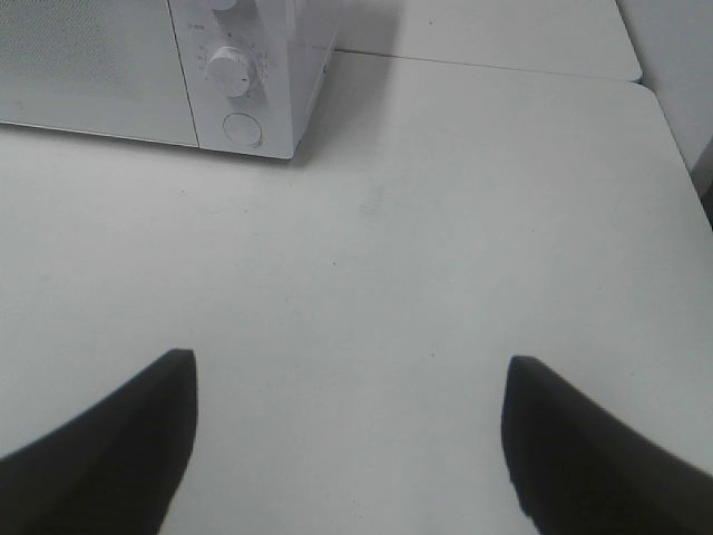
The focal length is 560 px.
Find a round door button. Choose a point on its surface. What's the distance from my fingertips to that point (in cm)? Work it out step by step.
Where the fingertips would meet: at (357, 392), depth ~ 12.0 cm
Round door button: at (241, 127), depth ~ 51.1 cm
Ahead = object depth - fingertip depth = 51.1 - 12.0 = 39.1 cm
Right of the fingertips ~ -10.6 cm
Down from the fingertips ~ -14.2 cm
Straight-line distance = sqrt(ahead**2 + right**2 + down**2) = sqrt(39.1**2 + (-10.6)**2 + (-14.2)**2) = 42.9 cm
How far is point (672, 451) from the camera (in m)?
0.361
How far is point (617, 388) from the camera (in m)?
0.390
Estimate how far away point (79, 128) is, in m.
0.539
